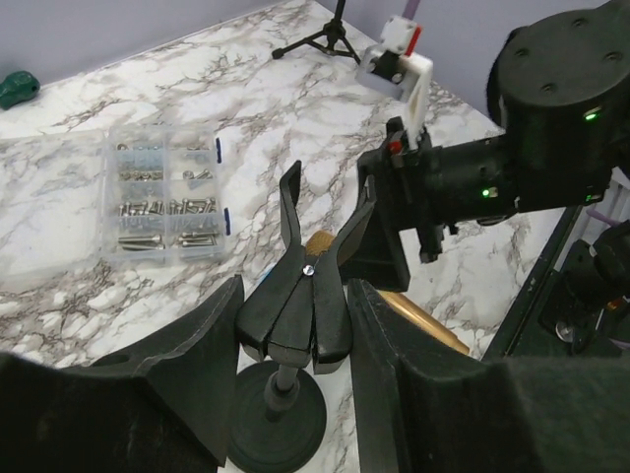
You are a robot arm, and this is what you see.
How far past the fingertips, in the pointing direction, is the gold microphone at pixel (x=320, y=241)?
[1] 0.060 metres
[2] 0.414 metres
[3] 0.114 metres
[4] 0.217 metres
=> 4
